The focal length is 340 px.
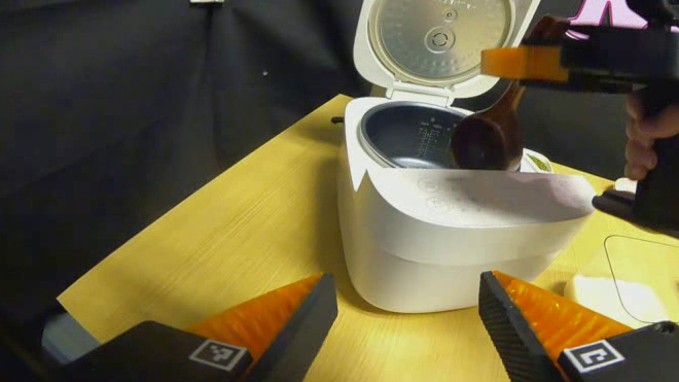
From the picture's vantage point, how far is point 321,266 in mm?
372

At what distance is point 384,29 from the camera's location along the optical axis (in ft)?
1.206

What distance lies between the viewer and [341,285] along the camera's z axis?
13.96 inches

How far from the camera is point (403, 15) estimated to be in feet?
1.159

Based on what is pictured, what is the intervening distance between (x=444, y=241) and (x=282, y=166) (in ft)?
1.122

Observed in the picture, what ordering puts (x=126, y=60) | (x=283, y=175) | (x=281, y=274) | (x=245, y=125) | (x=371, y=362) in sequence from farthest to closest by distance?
(x=245, y=125) → (x=126, y=60) → (x=283, y=175) → (x=281, y=274) → (x=371, y=362)

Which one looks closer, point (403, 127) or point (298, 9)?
point (403, 127)

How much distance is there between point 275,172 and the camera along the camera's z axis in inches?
19.48

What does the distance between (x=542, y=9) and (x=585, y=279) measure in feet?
2.122

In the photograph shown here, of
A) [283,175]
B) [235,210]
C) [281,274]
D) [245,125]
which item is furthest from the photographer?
[245,125]

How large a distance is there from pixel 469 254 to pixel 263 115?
81.9 cm

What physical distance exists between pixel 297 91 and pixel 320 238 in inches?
23.00

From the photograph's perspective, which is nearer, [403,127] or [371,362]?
[371,362]

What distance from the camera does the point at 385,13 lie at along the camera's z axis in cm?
35.0

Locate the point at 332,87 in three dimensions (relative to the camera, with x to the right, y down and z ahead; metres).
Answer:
(-0.024, -0.308, 0.829)

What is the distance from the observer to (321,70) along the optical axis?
2.641 feet

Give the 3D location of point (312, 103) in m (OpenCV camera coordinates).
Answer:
(-0.079, -0.266, 0.867)

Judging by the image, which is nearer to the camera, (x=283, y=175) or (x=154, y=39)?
(x=283, y=175)

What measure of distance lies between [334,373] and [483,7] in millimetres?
508

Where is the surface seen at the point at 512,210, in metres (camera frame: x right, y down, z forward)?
(0.125, 0.021, 0.218)

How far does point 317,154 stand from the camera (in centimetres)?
55.4

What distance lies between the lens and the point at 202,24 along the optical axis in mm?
702

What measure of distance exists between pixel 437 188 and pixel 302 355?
16.1 cm
